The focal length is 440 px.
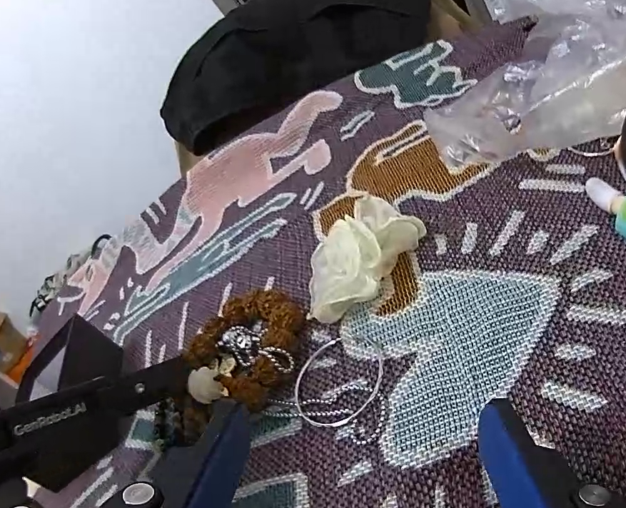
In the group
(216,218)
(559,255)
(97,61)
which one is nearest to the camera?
(559,255)

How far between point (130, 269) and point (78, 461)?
281 millimetres

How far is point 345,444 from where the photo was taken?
0.604 ft

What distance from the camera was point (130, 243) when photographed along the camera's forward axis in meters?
0.544

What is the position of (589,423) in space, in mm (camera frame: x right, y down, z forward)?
(98, 59, 125)

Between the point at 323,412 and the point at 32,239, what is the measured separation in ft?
7.343

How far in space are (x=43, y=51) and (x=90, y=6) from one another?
276 millimetres

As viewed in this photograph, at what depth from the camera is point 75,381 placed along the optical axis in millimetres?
296

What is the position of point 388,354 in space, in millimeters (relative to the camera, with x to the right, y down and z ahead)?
(36, 48, 206)

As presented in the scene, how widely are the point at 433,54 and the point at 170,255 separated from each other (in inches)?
13.76

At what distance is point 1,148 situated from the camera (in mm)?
1621

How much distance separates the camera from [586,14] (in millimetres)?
212

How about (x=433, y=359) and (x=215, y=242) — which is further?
(x=215, y=242)

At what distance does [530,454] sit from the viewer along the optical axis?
7.9 cm

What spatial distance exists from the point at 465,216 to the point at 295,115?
269 mm

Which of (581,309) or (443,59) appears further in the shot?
(443,59)

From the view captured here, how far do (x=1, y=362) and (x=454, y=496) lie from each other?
115.99 inches

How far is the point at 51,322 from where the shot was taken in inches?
23.00

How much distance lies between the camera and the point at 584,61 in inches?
6.72

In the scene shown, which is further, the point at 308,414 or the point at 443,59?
the point at 443,59

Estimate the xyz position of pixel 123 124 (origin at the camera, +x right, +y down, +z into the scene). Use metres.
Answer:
(-0.798, -0.549, 1.667)

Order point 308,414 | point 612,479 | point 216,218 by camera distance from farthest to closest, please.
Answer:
1. point 216,218
2. point 308,414
3. point 612,479

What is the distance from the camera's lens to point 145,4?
140.0cm
